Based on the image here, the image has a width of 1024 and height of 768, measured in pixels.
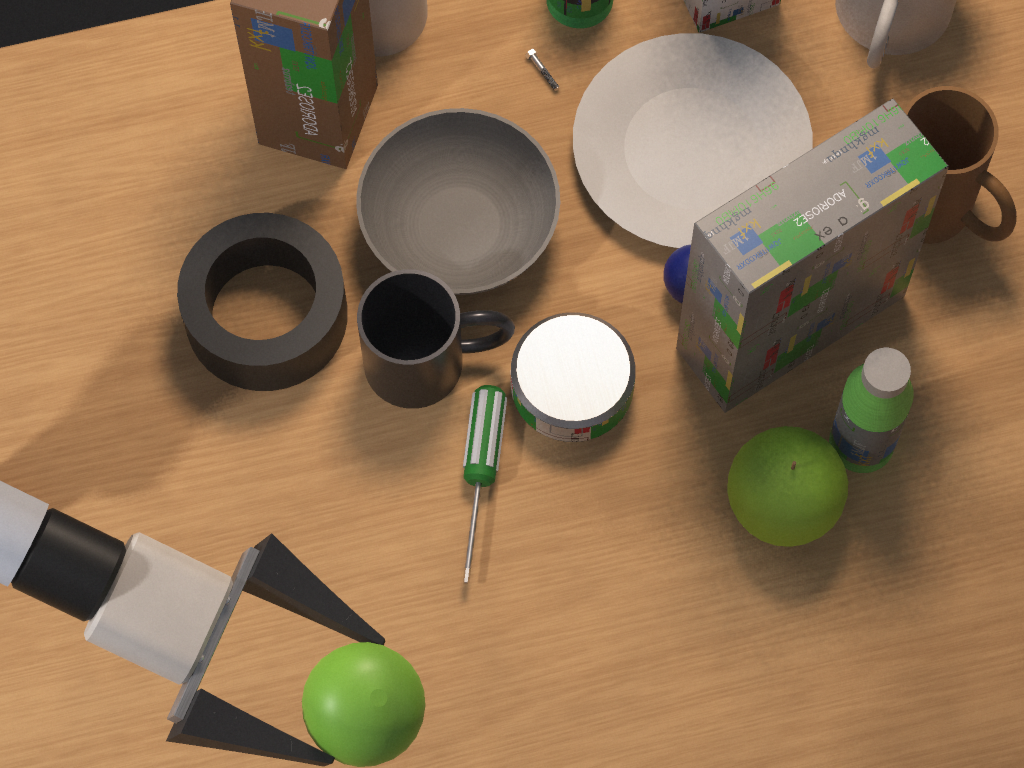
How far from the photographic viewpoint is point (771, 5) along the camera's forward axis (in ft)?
6.45

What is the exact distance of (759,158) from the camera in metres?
1.92

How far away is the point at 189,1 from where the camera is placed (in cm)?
290.7

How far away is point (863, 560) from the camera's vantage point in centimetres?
181.6

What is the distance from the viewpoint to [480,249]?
189.5cm

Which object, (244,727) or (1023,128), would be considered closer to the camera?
(244,727)

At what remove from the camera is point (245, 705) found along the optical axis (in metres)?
1.78

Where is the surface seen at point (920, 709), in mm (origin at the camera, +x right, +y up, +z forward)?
(270, -215, 1779)

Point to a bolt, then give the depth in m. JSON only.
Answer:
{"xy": [542, 68], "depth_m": 1.944}

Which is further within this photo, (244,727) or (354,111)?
(354,111)

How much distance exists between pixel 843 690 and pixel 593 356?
0.28m

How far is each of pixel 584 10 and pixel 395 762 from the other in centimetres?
55.9

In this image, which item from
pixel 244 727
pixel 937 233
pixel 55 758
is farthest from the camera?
pixel 937 233

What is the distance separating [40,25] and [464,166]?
3.659 ft

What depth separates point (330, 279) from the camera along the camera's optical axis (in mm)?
1840

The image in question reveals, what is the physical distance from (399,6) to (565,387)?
0.30m

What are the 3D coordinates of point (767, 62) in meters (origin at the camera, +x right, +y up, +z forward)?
(0.183, 0.230, 1.933)

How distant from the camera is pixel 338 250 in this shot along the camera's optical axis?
1.90 meters
